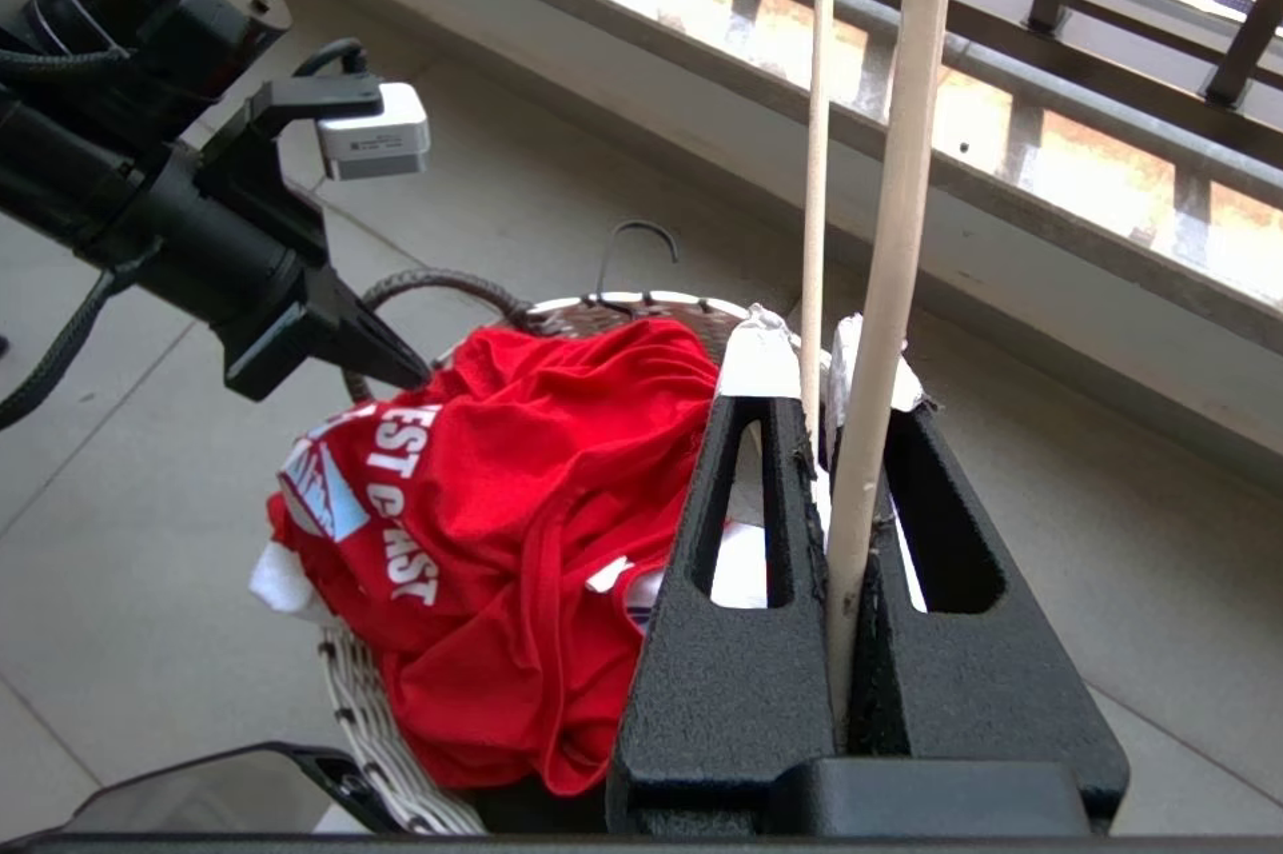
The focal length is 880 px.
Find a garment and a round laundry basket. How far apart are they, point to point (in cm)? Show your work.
Garment: pixel (487, 489), depth ≈ 43.8 cm
Round laundry basket: pixel (429, 809), depth ≈ 46.9 cm
Gap in the image plane ≈ 18.3 cm
Depth gap = 46.9 - 43.8 = 3.1 cm
Distance = sqrt(gap in the image plane^2 + depth gap^2) = sqrt(18.3^2 + 3.1^2) = 18.6 cm
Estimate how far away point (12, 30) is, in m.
0.26
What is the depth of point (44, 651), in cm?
88.1
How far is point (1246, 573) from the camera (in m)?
0.74
